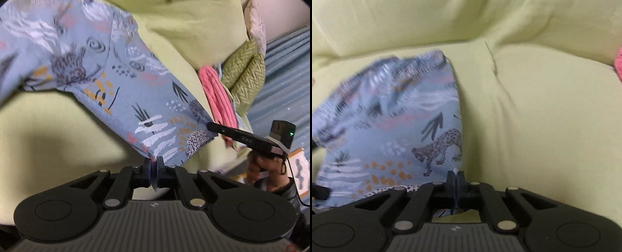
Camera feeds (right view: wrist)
Input: Of the pale yellow-green sofa at x=542, y=113 and the surface at x=562, y=175, which sits deeper in the scene?
Output: pale yellow-green sofa at x=542, y=113
Input: Work out whether the surface at x=532, y=15 or the surface at x=561, y=251 is the more distant one.
Output: surface at x=532, y=15
Input: what's the real distance the pale yellow-green sofa at x=542, y=113 to the surface at x=374, y=73
(Unit: centimetres) Just the number.
Output: 36.2
Input: Where along the depth axis is the surface at x=532, y=100, counting from the camera? (Unit: centimetres) Just the number.
Output: 27.6
Input: How much further away from here is the surface at x=374, y=73 than the surface at x=313, y=187? (Unit: centimetres) Just the number.
Output: 20.3
Input: What's the as-the-crow-flies distance from the surface at x=561, y=251 to the surface at x=313, y=187? (Unit: centimetres) Just the number.
Output: 26.6
Input: Under 110 centimetres from the camera, the surface at x=346, y=19? Yes or no?
Output: yes
